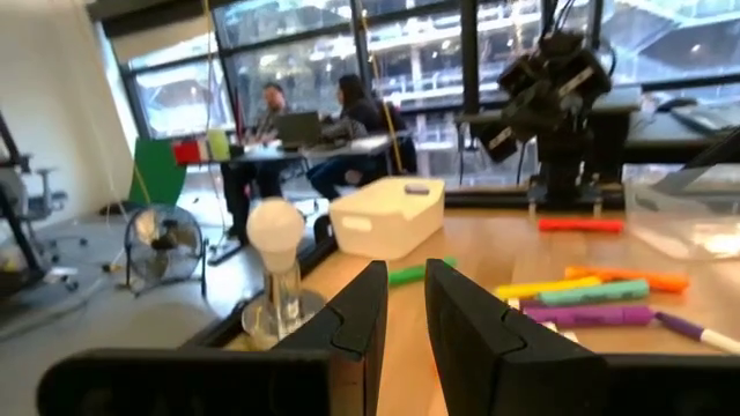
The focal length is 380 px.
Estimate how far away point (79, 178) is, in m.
4.059
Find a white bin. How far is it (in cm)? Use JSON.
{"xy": [386, 218], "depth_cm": 54.7}
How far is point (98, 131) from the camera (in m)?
4.187
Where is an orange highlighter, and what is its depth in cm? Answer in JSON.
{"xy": [666, 282], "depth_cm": 41.1}
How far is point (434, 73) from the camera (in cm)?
331.0
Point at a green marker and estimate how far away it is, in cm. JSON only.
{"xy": [412, 273], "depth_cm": 51.5}
